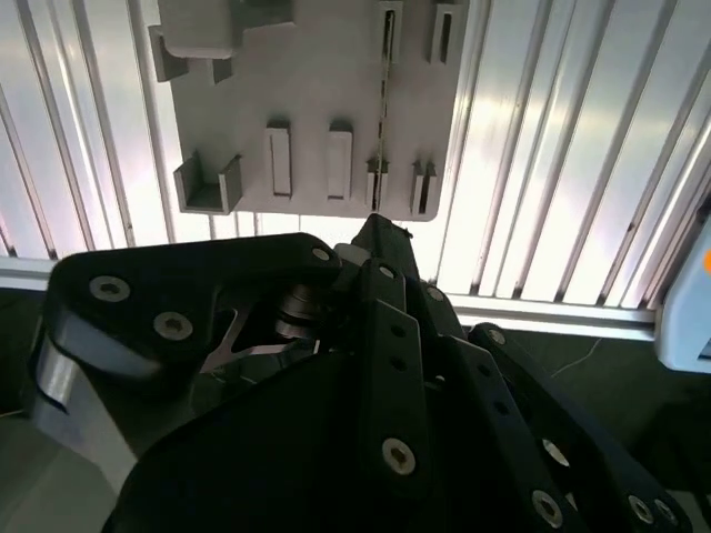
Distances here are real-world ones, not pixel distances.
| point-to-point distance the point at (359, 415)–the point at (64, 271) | 5.4 cm |
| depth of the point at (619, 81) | 30.9 cm |
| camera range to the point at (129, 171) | 36.3 cm |
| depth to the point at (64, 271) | 7.3 cm |
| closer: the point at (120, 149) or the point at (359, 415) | the point at (359, 415) |
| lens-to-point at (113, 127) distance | 34.4 cm |
